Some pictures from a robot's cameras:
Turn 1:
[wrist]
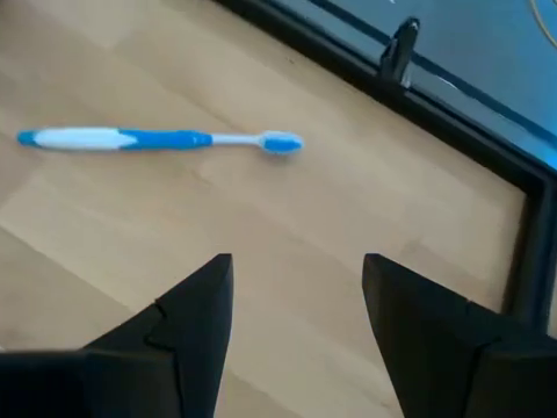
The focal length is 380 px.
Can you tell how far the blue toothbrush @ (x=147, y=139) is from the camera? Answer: 241 millimeters
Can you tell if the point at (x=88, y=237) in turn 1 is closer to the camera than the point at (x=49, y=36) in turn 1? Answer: yep
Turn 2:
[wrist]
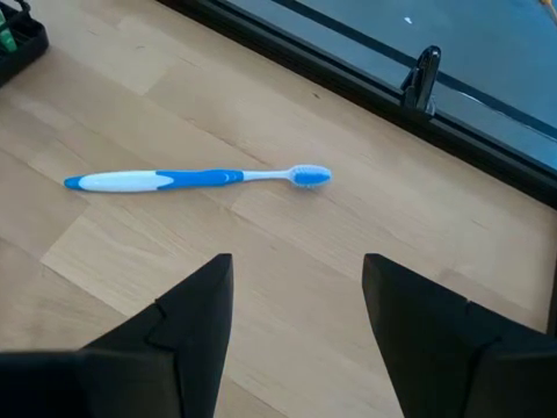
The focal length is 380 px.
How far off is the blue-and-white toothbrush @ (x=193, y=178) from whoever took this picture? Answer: 256 millimeters
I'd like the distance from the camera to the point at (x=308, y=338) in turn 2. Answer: 231 millimeters
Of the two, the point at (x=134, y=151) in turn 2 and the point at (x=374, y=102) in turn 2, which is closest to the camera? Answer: the point at (x=134, y=151) in turn 2
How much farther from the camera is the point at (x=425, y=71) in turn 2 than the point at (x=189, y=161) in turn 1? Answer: 56 millimeters
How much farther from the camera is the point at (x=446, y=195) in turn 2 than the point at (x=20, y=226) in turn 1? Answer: 91 millimeters
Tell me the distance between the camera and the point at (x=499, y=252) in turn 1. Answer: 289 millimeters
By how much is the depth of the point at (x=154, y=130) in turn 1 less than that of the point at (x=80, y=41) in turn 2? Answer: 48 millimeters
